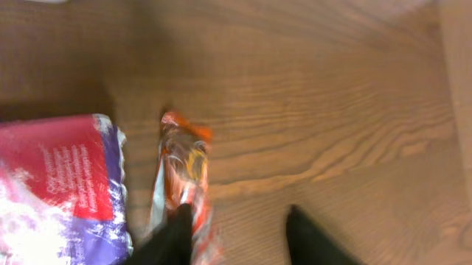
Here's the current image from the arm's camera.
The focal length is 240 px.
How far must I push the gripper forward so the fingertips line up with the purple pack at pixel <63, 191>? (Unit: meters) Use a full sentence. In the gripper's forward direction, the gap from the tips to the purple pack at pixel <63, 191> measures 0.028 meters.
